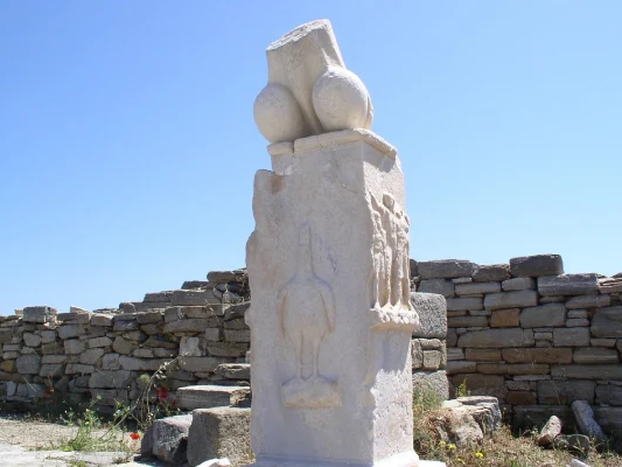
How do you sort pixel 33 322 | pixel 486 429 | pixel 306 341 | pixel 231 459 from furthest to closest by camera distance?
pixel 33 322
pixel 486 429
pixel 231 459
pixel 306 341

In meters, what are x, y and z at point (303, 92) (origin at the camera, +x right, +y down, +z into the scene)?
(-0.03, -0.68, 3.23)

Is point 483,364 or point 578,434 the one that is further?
point 483,364

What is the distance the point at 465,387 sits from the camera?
7.60 m

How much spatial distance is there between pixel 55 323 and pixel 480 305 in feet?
18.5

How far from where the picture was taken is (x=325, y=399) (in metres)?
2.87

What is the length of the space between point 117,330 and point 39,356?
5.10 feet

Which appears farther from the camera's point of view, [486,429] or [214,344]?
[214,344]

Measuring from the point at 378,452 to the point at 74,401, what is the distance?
6.92 metres

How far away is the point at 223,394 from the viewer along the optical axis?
5.70 m

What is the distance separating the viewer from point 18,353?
9453 mm

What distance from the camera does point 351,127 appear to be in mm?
3088

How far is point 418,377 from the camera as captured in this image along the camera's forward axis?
608 cm

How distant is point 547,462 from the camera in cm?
504

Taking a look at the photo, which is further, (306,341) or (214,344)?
(214,344)

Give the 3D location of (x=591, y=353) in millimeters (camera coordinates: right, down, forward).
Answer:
(2941, 1256, 7099)

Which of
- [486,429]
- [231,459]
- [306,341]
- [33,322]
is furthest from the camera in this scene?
[33,322]

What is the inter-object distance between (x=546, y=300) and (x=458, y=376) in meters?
1.35

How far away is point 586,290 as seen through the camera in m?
7.13

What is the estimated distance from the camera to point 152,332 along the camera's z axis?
8.29m

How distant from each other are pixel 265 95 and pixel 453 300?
5201 mm

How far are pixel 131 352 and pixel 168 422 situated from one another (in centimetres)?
343

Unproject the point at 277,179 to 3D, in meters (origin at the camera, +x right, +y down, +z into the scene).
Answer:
(-0.16, -0.26, 3.19)
